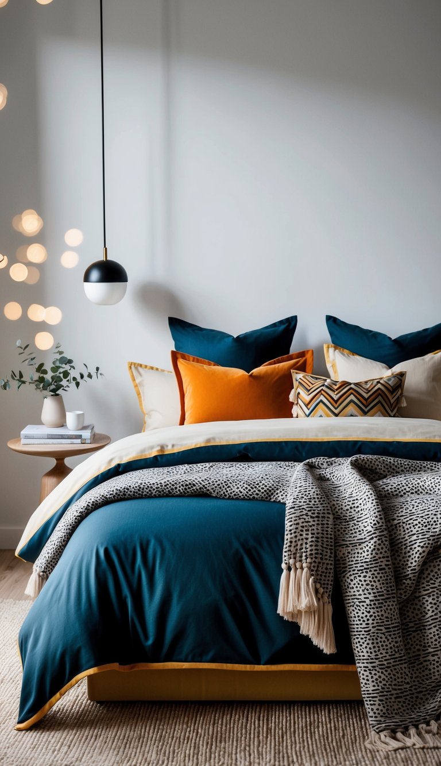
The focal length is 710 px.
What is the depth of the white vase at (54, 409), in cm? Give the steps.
Edges: (53, 395), (53, 427)
Actual size ≈ 15.2 cm
Size in pixels = 427 - 395 = 32 px
Depth = focal length * actual size / size in pixels = 710 * 15.2 / 32 = 337.2 cm
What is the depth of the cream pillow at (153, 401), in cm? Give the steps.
Edges: (133, 361), (150, 430)
Actual size ≈ 33.1 cm
Size in pixels = sqrt((150 - 133)^2 + (430 - 361)^2) = 71 px
Depth = focal length * actual size / size in pixels = 710 * 33.1 / 71 = 331.0 cm
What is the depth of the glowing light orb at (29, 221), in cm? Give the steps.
Edges: (17, 214), (37, 234)
Actual size ≈ 14.0 cm
Size in pixels = sqrt((37 - 17)^2 + (234 - 214)^2) = 28 px
Depth = focal length * actual size / size in pixels = 710 * 14.0 / 28 = 355.0 cm
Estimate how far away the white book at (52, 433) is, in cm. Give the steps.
Edges: (19, 434), (93, 434)
Actual size ≈ 33.3 cm
Size in pixels = 93 - 19 = 74 px
Depth = focal length * actual size / size in pixels = 710 * 33.3 / 74 = 319.5 cm
